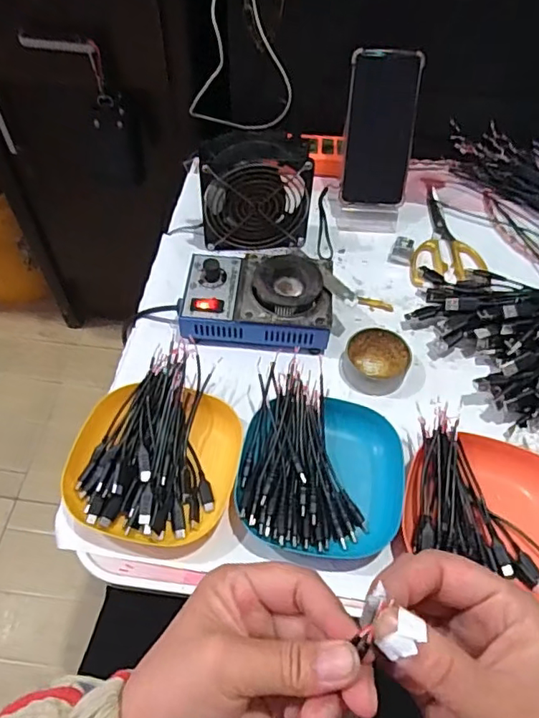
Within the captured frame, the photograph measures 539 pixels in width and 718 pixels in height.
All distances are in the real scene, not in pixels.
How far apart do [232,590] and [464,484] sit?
27.7cm

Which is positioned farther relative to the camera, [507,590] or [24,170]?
[24,170]

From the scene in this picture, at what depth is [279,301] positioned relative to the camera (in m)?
0.528

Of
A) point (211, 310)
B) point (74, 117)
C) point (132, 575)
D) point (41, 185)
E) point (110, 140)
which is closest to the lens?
point (132, 575)

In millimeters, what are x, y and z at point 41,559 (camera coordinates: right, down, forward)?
(-391, 344, 943)

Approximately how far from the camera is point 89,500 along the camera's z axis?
0.452 metres

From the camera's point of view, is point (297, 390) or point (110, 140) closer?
point (297, 390)

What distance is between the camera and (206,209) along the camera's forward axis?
1.979 ft

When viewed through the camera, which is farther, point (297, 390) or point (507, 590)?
point (297, 390)

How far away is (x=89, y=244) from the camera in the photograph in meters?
1.048

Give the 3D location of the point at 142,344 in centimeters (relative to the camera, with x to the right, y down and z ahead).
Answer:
(-13.2, -1.5, 57.0)

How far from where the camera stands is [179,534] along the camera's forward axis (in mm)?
448

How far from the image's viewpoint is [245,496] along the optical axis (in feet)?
1.467

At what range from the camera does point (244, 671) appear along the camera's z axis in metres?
0.225

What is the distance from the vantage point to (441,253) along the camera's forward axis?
64.7 centimetres

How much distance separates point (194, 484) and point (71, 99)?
0.643 meters

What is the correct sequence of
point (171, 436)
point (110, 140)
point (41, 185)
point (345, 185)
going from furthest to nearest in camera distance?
point (41, 185) → point (110, 140) → point (345, 185) → point (171, 436)

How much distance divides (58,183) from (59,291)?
0.272m

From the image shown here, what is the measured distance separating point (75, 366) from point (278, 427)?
0.797 m

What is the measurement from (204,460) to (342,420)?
0.132m

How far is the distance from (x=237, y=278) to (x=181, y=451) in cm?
19.1

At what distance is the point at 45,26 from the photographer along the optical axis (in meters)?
0.677

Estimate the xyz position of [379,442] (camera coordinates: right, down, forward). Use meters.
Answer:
(0.097, 0.074, 0.487)
